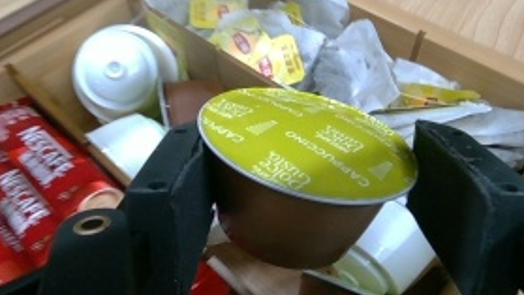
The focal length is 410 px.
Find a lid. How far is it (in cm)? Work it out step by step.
Position in the image: (295, 139)
Edge pixels: (200, 119), (415, 172)
Apparent size = sqrt((415 - 200)^2 + (172 - 119)^2) = 221 px
True size: about 4.7 cm
Depth = focal length * true size / apparent size = 410 * 4.7 / 221 = 8.7 cm
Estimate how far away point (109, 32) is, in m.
0.193
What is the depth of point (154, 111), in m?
0.199
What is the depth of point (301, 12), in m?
0.220
